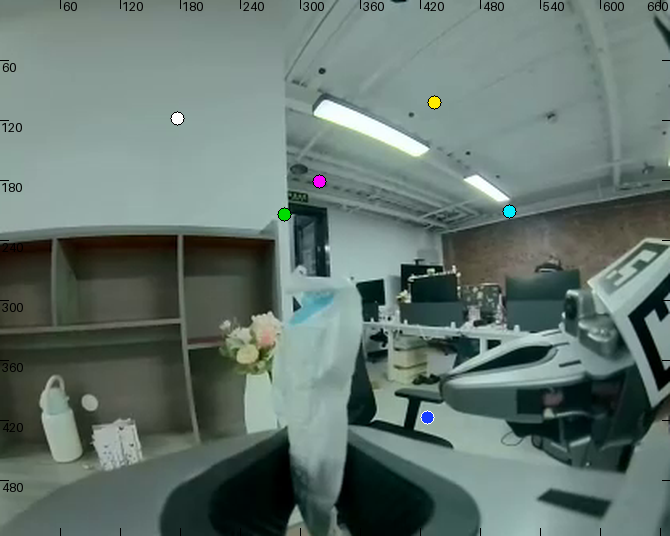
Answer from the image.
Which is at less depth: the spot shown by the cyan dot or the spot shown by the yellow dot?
spot shown by the yellow dot

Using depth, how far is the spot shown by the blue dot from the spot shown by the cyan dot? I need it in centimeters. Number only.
442

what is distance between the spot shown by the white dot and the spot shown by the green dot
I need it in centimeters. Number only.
49

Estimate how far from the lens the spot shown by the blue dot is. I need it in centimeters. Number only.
188

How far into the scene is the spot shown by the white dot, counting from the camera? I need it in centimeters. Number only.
66

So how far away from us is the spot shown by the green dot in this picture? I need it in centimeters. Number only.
83

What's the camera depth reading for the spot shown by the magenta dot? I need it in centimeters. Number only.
363

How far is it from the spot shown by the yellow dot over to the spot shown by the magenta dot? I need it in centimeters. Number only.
194

